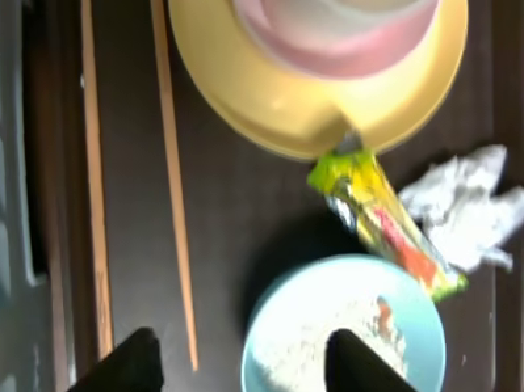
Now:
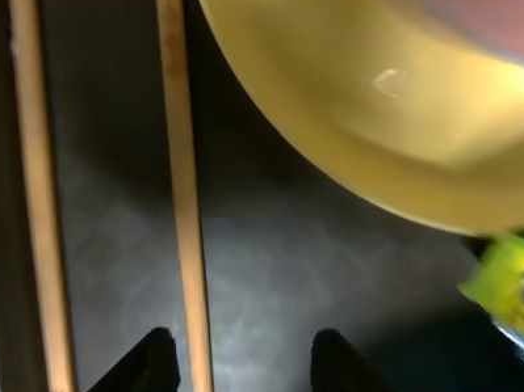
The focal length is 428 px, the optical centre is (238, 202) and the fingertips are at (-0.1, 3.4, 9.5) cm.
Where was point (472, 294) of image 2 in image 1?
[315, 186]
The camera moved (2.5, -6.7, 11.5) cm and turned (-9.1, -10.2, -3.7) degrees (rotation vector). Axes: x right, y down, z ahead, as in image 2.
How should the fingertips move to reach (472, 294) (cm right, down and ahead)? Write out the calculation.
In image 1: (315, 186)
Lens distortion: small
Without the rotation = (315, 186) rotated by (9.1, 10.2, 3.7) degrees = (403, 122)
Parallax in y = 122 - 294 = -172 px
Pixels from centre = 122 - 202 = -80 px
Depth = (focal length × move down - pixels from centre × move ahead) / parallax = (428 × (-6.7) - (-80) × 11.5) / (-172) = (-2867.6 - (-920)) / (-172) = -1947.6 / (-172) = 11.3 cm
Right of the camera = (x - centre x) × depth / focal length = (472 - 238) × 11.3 / 428 = 6.2 cm
Down from the camera = (y - centre y) × depth / focal length = (294 - 202) × 11.3 / 428 = 2.4 cm
From the fingertips = (right, down, depth) - fingertips = (6.2, 2.4, 11.3) - (-0.1, 3.4, 9.5) = (6.3, -1.0, 1.8) cm
Would closing now pinch that exact spot? no
